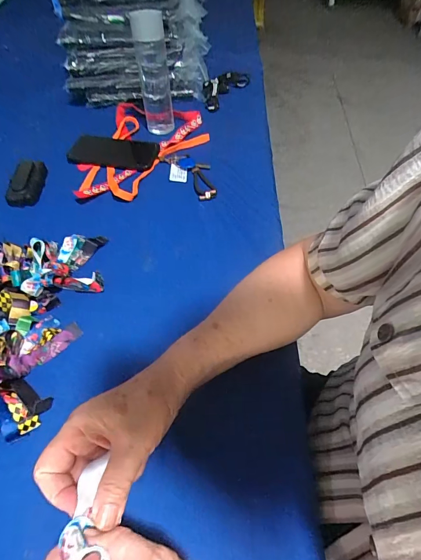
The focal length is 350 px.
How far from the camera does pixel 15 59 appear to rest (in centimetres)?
75.6

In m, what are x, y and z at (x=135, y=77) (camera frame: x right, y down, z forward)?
(-0.162, -0.439, 0.763)

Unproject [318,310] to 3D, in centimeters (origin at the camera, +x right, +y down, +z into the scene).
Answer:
(12.5, 3.5, 40.5)

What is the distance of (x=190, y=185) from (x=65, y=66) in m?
0.432

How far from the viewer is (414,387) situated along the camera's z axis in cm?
20.9

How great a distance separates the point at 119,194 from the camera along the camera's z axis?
59.0 centimetres

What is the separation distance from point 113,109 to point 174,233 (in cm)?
47.9

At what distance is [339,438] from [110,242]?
1.301 ft

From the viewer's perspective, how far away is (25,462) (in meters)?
0.344

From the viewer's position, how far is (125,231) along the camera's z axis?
0.536m

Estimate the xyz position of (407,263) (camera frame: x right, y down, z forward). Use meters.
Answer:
(0.143, -0.012, 0.251)

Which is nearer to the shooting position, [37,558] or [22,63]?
[37,558]

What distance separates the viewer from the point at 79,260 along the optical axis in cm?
51.7

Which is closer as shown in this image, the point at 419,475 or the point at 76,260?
the point at 419,475

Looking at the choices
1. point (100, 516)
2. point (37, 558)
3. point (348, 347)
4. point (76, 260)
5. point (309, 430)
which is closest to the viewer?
point (100, 516)

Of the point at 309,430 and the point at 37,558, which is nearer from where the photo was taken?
the point at 37,558

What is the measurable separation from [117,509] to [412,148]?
0.336m

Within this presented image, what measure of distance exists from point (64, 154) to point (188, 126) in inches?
10.21

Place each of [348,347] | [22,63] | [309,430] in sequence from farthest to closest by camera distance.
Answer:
[348,347]
[22,63]
[309,430]

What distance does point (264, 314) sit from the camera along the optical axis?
1.215 feet

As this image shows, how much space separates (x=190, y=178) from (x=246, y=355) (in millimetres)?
380

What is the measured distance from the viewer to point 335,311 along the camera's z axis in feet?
1.360

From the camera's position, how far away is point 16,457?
34.7 cm
